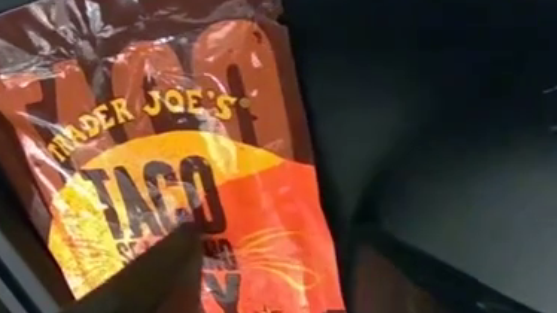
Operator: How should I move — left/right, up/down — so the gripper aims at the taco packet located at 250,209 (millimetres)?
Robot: 6 to the left; 7 up
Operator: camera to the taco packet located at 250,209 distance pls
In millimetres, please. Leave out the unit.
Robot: 108
